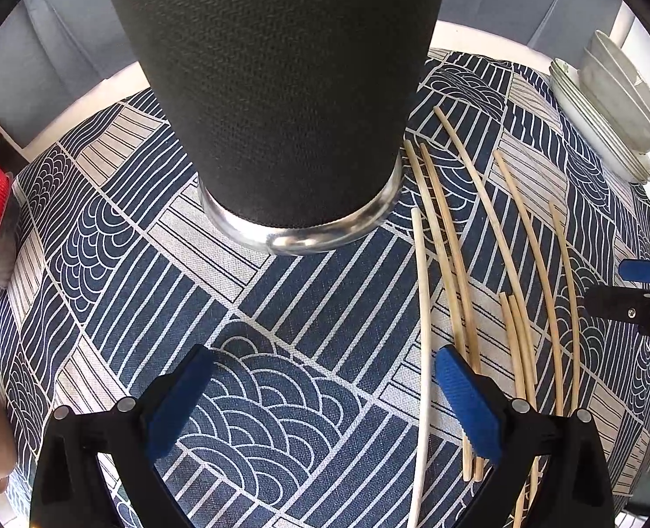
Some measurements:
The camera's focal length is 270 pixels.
Compared to the spot at pixel column 183, row 360, how much farther from the lens is the blue-and-white cloth @ column 279, row 338?
2.5 cm
Calculate the distance from the blue-and-white cloth @ column 279, row 338 to the spot at pixel column 414, row 426.
7.4 cm
What's farther from the viewpoint: the spot at pixel column 171, row 231 or the spot at pixel column 503, row 91?
the spot at pixel column 503, row 91
Need depth of the spot at pixel column 469, row 352 from the camera.
11.1 cm
Could you estimate how far the spot at pixel column 414, row 426 is from the camera?
10.1 cm
depth of the spot at pixel column 426, row 368
10.9 cm
